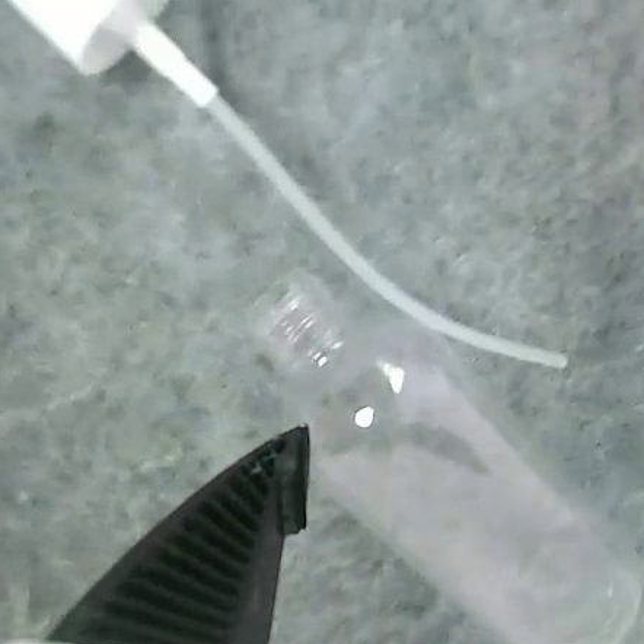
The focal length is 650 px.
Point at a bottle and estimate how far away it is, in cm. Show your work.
Position in the image: (415, 459)
Edge pixels: (371, 529), (497, 424)
Size in the image = sqrt((497 - 371)^2 + (529 - 424)^2) = 164 px
Physical size: about 4.7 cm
Distance from the camera = focal length * physical size / size in the image = 650 * 4.7 / 164 = 18.6 cm
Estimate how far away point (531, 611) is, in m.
0.210
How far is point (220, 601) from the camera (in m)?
0.090
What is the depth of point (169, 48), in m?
0.126
